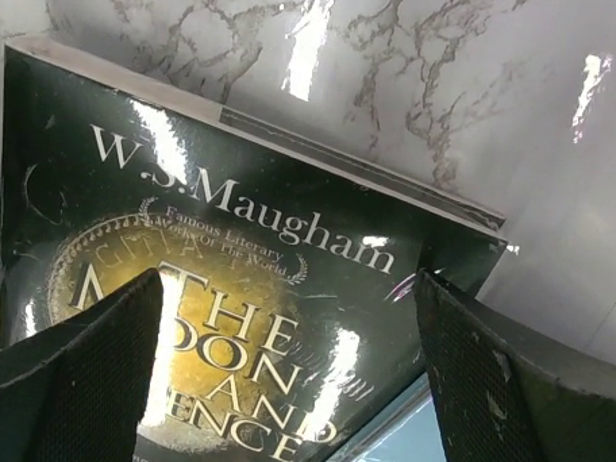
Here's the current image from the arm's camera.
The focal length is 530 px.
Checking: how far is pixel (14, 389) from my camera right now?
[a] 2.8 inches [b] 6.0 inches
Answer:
[a]
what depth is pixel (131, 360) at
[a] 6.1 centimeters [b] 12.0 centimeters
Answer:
[b]
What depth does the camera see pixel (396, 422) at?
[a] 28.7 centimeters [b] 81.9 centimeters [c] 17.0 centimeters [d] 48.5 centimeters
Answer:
[c]
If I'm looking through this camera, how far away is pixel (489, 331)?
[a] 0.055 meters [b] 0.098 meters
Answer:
[b]
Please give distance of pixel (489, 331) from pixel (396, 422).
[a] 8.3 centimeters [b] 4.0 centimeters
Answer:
[a]
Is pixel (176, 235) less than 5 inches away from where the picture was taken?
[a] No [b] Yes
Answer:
[a]
